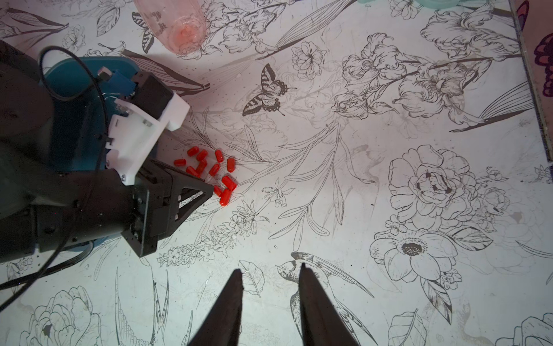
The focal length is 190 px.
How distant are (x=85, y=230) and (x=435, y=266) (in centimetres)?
36.5

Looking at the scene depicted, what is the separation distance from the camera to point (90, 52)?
0.373m

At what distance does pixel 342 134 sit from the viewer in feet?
0.928

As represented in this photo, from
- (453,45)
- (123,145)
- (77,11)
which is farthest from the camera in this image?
(77,11)

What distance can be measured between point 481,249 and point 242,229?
300 millimetres

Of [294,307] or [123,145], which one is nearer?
[123,145]

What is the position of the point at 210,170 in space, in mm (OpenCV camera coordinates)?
(-91, 2, 291)

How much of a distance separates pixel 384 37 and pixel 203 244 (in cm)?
40.0

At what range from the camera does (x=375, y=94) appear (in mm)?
288

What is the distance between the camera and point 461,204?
24.7cm

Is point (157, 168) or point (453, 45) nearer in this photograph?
point (157, 168)

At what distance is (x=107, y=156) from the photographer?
17.0cm

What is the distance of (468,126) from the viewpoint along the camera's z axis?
26.3cm

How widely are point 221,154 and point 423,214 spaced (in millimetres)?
287

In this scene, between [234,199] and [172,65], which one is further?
[172,65]

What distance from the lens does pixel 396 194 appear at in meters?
0.259

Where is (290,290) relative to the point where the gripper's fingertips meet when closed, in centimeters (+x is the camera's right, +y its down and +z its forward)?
(2.4, 9.7, 15.9)

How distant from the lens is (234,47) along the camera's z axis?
1.093 ft

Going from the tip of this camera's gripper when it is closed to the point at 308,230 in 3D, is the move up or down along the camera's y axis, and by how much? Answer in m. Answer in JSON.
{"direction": "down", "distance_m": 0.027}

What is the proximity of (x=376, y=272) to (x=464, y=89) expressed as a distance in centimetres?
26.6

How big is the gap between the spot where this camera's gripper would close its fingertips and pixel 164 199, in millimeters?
138

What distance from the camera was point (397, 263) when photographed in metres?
0.245

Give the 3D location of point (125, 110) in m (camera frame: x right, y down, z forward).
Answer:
(-0.123, -0.046, 0.164)

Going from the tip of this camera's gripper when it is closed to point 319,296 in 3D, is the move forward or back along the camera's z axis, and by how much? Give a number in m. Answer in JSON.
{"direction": "back", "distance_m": 0.021}

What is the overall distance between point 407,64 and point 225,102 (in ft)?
0.925

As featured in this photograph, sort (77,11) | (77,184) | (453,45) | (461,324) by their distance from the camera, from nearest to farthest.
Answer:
(77,184), (461,324), (453,45), (77,11)

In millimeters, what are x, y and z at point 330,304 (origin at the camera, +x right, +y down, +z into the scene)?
(22, 47, 72)
